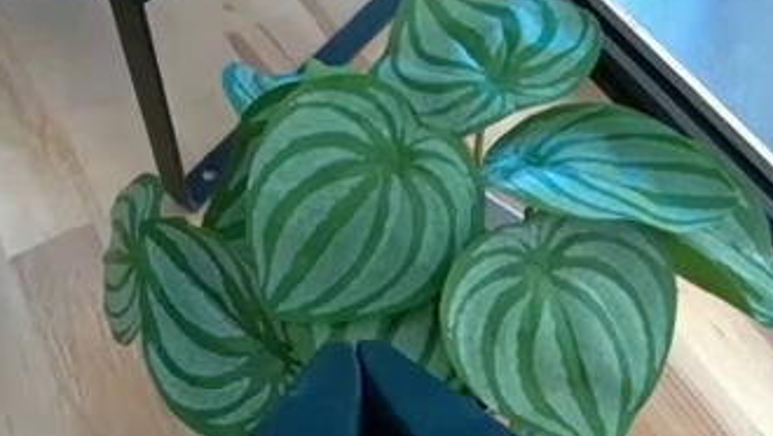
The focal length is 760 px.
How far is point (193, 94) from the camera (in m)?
0.363
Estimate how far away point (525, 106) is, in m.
0.177
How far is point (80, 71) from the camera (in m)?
0.370
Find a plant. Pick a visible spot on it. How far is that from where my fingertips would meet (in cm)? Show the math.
Where the fingertips would meet: pixel (369, 367), depth ≈ 10.9 cm
Plant: pixel (343, 249), depth ≈ 18.0 cm
Forward = object depth - fingertip depth = 18.0 - 10.9 = 7.1 cm
Right of the fingertips ≈ 0.1 cm
Down from the fingertips ≈ -1.6 cm
Straight-line distance = √(forward² + right² + down²) = √(7.1² + 0.1² + (-1.6)²) = 7.3 cm
